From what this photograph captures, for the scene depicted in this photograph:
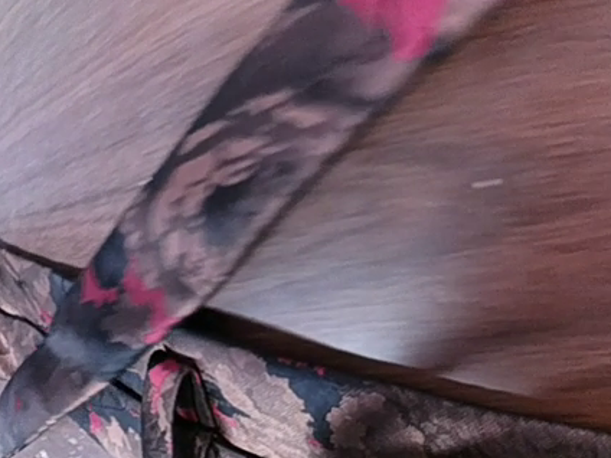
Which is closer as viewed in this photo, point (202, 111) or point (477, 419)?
point (477, 419)

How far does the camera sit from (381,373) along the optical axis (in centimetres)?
9.2

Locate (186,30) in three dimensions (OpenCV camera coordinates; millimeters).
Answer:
(-27, -44, 102)

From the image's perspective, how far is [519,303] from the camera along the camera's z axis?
75 millimetres

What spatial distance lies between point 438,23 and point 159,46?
0.07m

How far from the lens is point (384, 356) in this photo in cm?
9.1

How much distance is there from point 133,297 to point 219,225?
0.111 feet

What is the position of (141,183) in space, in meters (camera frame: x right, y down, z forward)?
(-0.041, -0.011, 0.118)

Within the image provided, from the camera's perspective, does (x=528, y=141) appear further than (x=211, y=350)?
No

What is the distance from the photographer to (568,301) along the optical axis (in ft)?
0.23

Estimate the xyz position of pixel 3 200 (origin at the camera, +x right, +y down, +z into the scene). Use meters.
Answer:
(-0.118, -0.011, 0.167)

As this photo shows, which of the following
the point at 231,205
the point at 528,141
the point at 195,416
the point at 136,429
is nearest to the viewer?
the point at 528,141

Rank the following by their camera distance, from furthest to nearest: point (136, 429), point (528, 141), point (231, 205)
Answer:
point (136, 429), point (231, 205), point (528, 141)

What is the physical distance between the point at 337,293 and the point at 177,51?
0.211 ft

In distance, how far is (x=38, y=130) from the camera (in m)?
0.14

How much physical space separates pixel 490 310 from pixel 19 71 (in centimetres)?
16.4

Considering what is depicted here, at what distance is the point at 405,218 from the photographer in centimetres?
8.4

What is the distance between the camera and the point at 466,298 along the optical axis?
80 mm

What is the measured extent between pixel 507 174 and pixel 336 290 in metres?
0.04

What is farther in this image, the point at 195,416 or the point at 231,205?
the point at 195,416

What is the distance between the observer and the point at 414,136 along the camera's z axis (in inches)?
3.14

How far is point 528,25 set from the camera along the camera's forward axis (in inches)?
2.61

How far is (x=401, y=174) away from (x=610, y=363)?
49 millimetres
